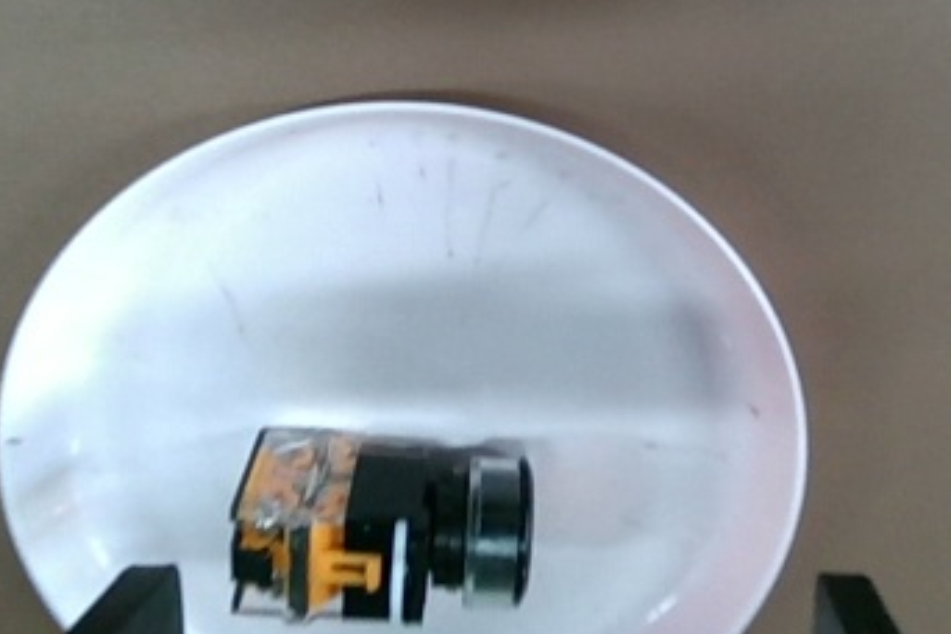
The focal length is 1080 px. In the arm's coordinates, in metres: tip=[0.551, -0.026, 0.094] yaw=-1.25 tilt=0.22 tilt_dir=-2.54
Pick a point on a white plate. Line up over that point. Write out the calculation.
White plate: at (457, 273)
Going straight down, the gripper lands at: (503, 326)
Error right in the image: about -0.010 m
Error up in the image: about 0.014 m
Image right, in the arm's axes = (cos(yaw), sin(yaw)) = (cos(-1.25), sin(-1.25)) = (0.315, -0.949)
Image up, in the arm's axes = (-sin(yaw), cos(yaw)) = (0.949, 0.315)
Move = error right * image right + error up * image up = -0.010 * (0.315, -0.949) + 0.014 * (0.949, 0.315) = (0.010, 0.014) m
Target = tip + move = (0.551, -0.026) + (0.010, 0.014) = (0.561, -0.012) m
Length of the move = sqrt(0.010^2 + 0.014^2) = 0.017 m
Already lined up (within 0.02 m)? 0.017 < 0.02, so yes
